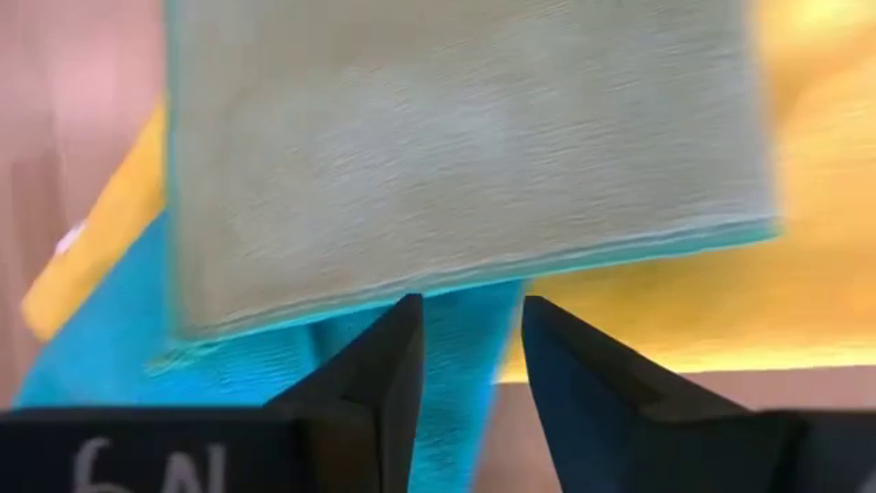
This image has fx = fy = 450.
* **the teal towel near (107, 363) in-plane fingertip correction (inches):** left by 6.0 and down by 2.4
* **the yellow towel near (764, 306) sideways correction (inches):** right by 3.5
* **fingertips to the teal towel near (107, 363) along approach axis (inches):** 2.6
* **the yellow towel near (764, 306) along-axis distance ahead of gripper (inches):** 0.9
